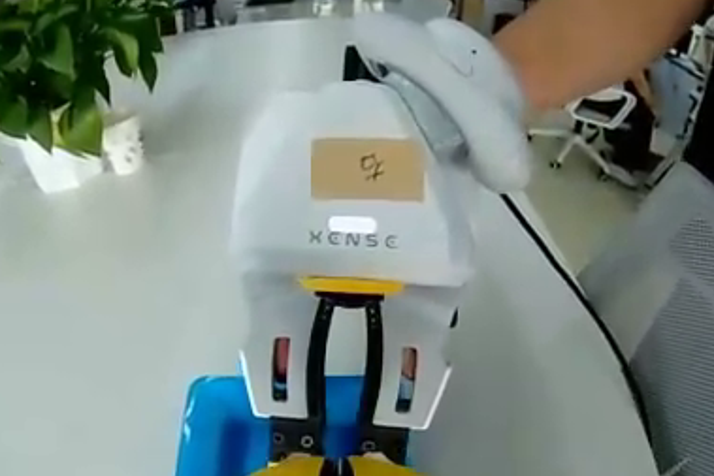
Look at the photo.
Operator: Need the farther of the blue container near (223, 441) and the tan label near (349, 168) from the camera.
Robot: blue container
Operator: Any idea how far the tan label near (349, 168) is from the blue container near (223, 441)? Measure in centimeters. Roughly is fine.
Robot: 21
